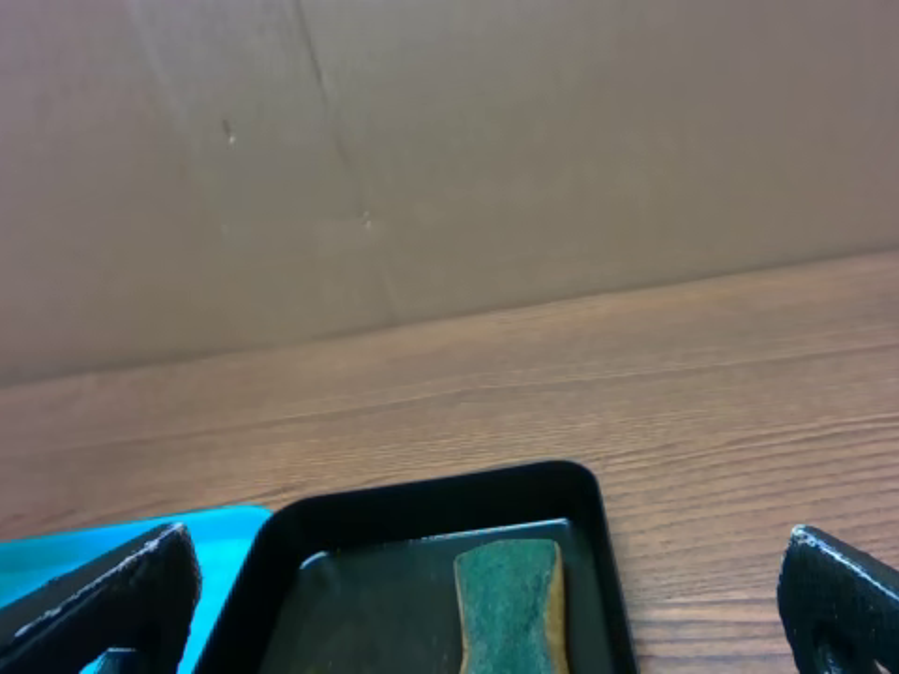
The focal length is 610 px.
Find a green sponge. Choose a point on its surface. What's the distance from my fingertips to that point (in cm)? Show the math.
Where the fingertips would meet: at (483, 557), depth ≈ 9.5 cm
Green sponge: at (510, 571), depth ≈ 28.3 cm
Forward = object depth − fingertip depth = 28.3 − 9.5 = 18.8 cm
Right of the fingertips ≈ 1.2 cm
Down from the fingertips ≈ 7.6 cm
Straight-line distance = √(forward² + right² + down²) = √(18.8² + 1.2² + 7.6²) = 20.3 cm
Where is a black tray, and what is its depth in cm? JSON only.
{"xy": [343, 600], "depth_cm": 32.6}
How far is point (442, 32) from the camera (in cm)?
51.5
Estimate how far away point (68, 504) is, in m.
0.47
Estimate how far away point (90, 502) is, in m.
0.47
